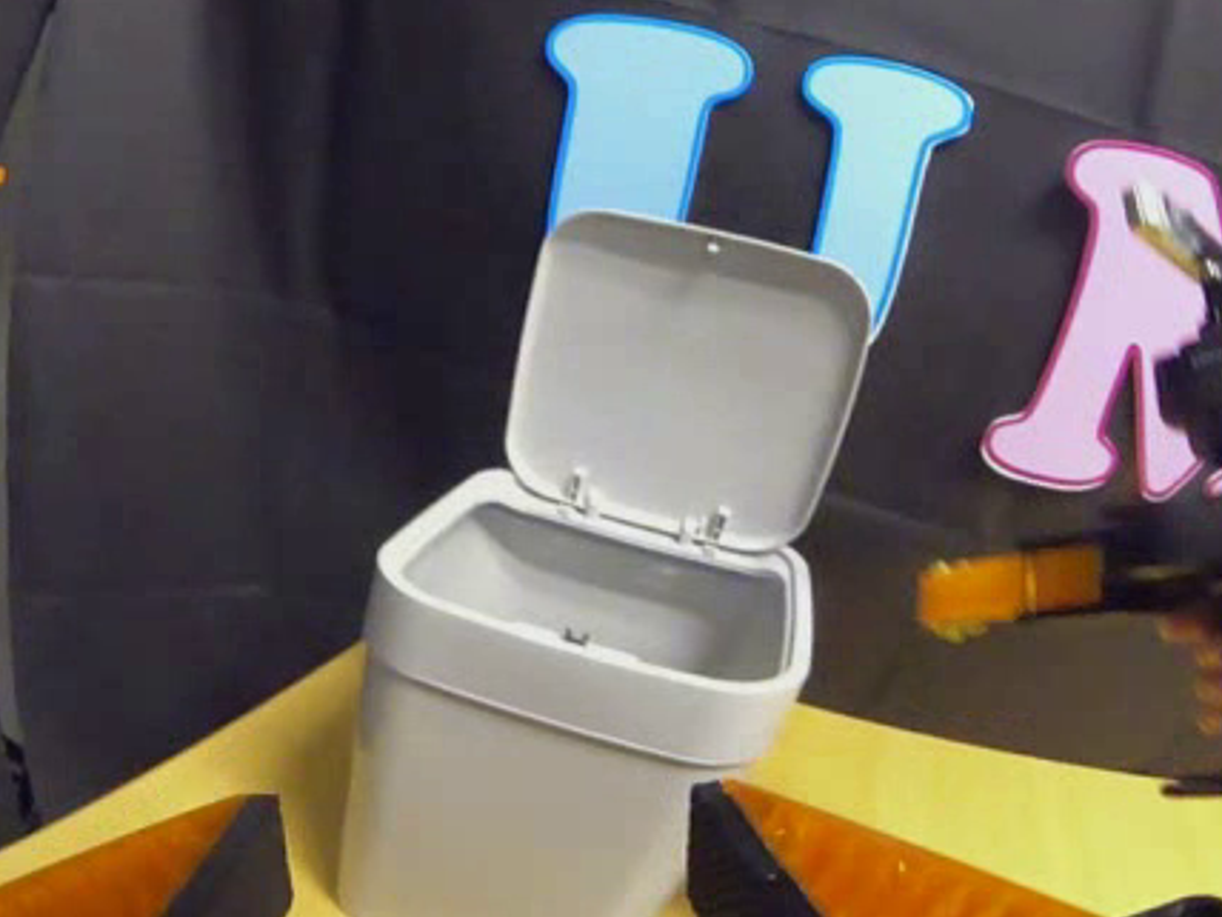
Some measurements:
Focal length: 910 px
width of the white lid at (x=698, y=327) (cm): 19
